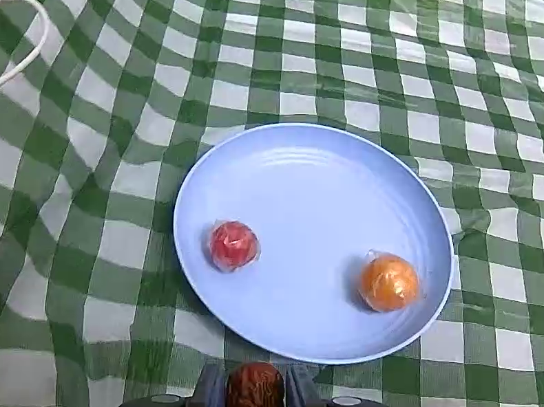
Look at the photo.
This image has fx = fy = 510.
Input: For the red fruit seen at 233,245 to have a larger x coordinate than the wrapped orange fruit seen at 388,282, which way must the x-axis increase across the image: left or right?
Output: left
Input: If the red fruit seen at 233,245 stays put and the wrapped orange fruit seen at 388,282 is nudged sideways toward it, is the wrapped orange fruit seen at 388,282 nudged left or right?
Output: left
